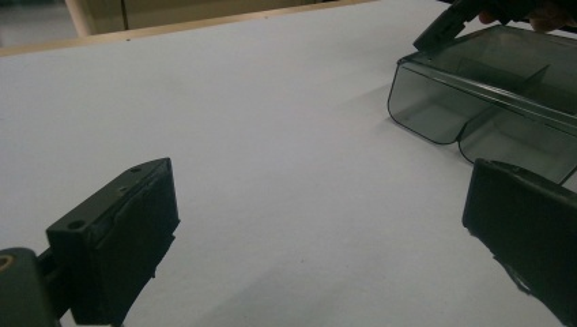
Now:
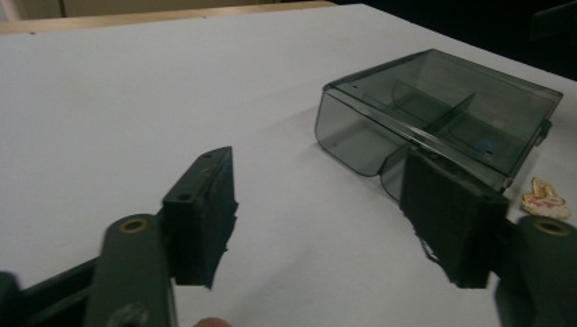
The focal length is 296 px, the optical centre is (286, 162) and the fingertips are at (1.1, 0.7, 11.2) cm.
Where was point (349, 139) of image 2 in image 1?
[421, 113]
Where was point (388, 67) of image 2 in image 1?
[459, 42]
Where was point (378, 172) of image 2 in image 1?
[457, 139]
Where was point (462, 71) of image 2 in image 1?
[533, 43]
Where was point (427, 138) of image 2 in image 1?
[515, 98]
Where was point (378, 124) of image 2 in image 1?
[458, 90]
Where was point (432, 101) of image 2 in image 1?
[505, 74]
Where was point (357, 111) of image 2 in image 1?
[434, 80]
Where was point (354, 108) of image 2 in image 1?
[431, 78]
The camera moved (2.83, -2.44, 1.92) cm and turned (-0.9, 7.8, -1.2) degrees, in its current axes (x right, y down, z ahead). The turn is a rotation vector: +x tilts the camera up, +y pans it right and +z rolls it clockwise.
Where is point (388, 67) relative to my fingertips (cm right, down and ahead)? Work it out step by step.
Same point in image 1: (459, 42)
Lens distortion: small, but the shift is too small to rely on once the turn is undone
Estimated depth ≈ 26.1 cm
Right of the camera = (x - centre x) × depth / focal length = (388 - 286) × 26.1 / 296 = 9.0 cm
Down from the camera = (y - centre y) × depth / focal length = (67 - 162) × 26.1 / 296 = -8.4 cm
From the fingertips = (right, down, depth) - fingertips = (9.0, -8.4, 26.1) - (1.1, 0.7, 11.2) = (7.9, -9.1, 14.9) cm
Would the fingertips close on that exact spot? no
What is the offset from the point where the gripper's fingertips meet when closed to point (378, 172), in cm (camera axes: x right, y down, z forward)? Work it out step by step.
Same point in image 1: (457, 139)
Lens distortion: small
Without the rotation = (457, 139) rotated by (0.9, -7.8, 1.2) degrees = (408, 139)
Disparity in y = 139 - 172 = -33 px
Pixels from centre = 139 - 162 = -23 px
Depth = (focal length × move down - pixels from centre × move ahead) / disparity = (296 × (-2.44) - (-23) × 1.92) / (-33) = (-722.24 - (-44.16)) / (-33) = -678.08 / (-33) = 20.5 cm
Right of the camera = (x - centre x) × depth / focal length = (378 - 286) × 20.5 / 296 = 6.4 cm
Down from the camera = (y - centre y) × depth / focal length = (172 - 162) × 20.5 / 296 = 0.7 cm
From the fingertips = (right, down, depth) - fingertips = (6.4, 0.7, 20.5) - (1.1, 0.7, 11.2) = (5.3, 0.0, 9.3) cm
Would the fingertips close on that exact spot? no
